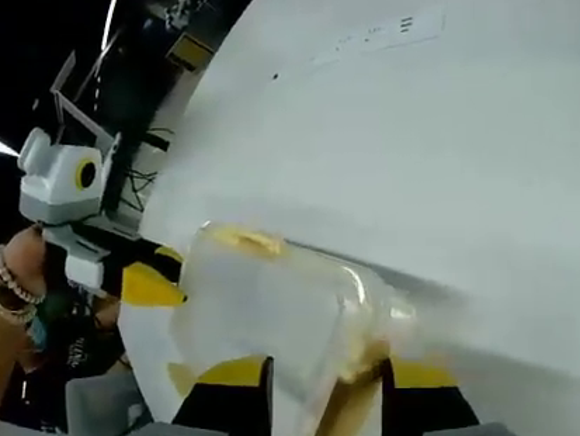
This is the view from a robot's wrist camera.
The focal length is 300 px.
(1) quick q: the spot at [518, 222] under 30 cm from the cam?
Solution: yes
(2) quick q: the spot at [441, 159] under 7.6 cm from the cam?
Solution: no
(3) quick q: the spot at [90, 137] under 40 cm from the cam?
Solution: no
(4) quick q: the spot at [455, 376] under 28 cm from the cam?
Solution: yes
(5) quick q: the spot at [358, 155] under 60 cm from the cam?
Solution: yes
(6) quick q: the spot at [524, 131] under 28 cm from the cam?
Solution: yes
